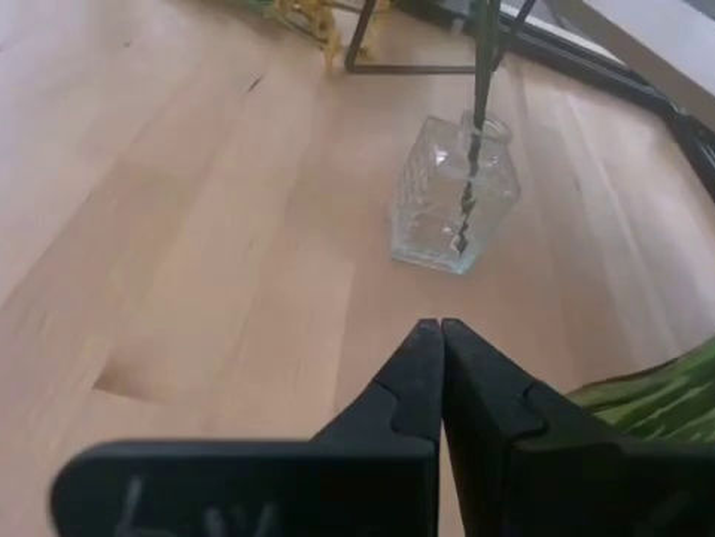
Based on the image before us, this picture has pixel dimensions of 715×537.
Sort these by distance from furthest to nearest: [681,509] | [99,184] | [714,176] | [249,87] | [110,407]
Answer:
[714,176], [249,87], [99,184], [110,407], [681,509]

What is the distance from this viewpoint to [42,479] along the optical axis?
16.9 centimetres

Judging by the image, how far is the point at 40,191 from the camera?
9.53 inches

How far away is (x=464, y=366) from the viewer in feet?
0.27

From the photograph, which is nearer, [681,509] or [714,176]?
[681,509]

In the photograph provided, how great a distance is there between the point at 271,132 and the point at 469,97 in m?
0.22

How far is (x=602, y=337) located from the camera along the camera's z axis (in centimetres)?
30.0

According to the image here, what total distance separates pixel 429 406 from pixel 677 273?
1.313ft

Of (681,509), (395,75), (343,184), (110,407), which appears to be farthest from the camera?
(395,75)

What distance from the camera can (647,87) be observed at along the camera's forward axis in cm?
60.3

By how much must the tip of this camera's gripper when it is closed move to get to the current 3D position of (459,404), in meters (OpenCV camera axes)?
(0.000, 0.005, -0.026)

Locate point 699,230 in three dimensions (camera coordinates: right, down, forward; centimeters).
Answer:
(32.8, -3.6, 43.7)

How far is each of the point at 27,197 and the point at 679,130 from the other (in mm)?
680

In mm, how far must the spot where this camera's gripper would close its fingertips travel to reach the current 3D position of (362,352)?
133

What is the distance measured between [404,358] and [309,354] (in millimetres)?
149

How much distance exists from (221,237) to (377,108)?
19.6cm

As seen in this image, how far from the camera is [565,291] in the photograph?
31.9cm

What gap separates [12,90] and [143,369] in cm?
19.2

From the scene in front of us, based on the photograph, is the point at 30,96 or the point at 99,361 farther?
the point at 30,96

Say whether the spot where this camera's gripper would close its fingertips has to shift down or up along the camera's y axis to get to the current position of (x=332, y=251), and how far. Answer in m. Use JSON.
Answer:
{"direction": "up", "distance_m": 0.028}

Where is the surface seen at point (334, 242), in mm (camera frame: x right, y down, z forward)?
(-13, -15, 281)

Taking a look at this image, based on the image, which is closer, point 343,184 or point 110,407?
point 110,407

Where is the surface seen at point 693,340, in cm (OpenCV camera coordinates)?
(24.2, 5.2, 32.8)

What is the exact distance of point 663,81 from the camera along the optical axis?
0.22m

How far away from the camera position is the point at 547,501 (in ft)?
0.17

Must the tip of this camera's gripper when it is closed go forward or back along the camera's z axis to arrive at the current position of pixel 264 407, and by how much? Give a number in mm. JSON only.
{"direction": "forward", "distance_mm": 98}

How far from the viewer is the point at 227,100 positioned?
335 millimetres
